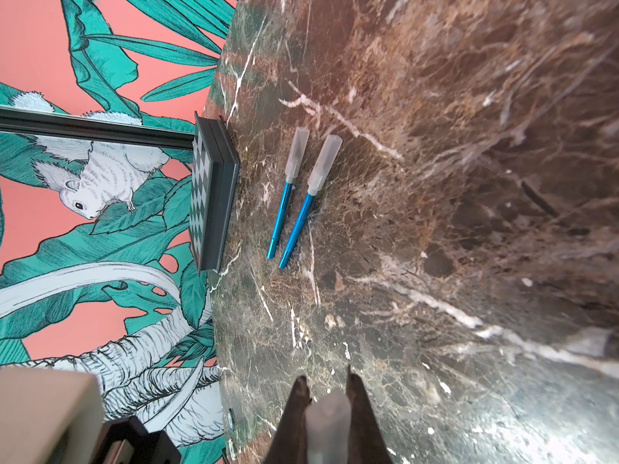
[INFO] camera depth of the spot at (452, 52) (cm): 12
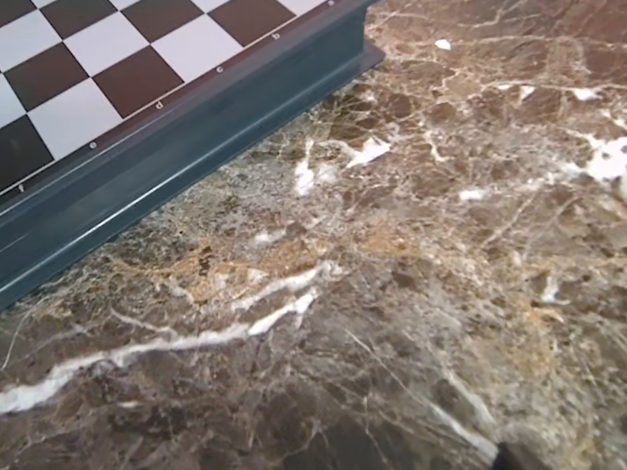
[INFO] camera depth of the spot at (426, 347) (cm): 19
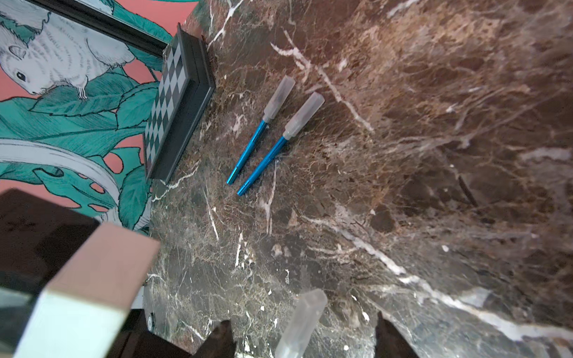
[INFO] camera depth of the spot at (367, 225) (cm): 16
